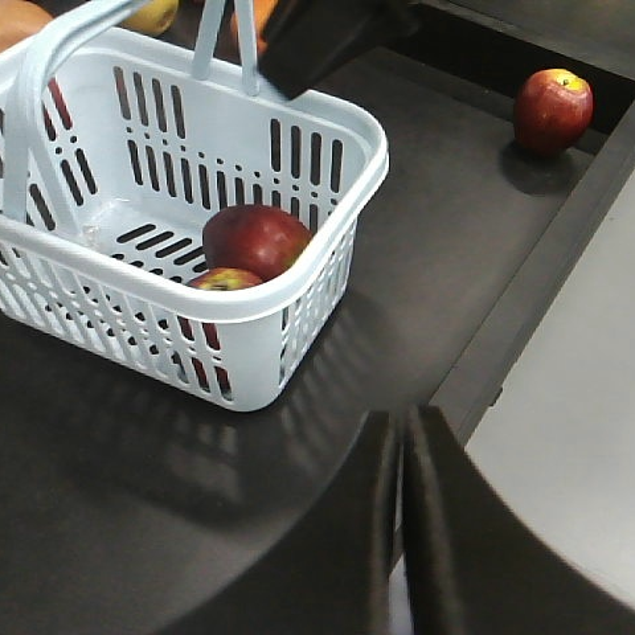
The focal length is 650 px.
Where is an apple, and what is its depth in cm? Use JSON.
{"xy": [554, 102], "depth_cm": 62.6}
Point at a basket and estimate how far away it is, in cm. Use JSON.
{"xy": [122, 148], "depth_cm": 52.6}
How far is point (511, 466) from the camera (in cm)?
120.2
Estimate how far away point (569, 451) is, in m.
1.24
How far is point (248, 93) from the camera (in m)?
0.45
